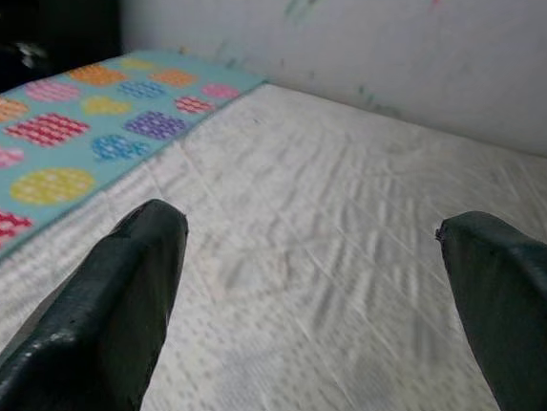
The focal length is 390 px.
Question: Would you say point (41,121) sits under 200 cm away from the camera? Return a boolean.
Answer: True

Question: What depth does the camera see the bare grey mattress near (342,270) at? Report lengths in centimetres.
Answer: 66.4 cm

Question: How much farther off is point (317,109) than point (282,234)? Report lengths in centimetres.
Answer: 60.2 cm

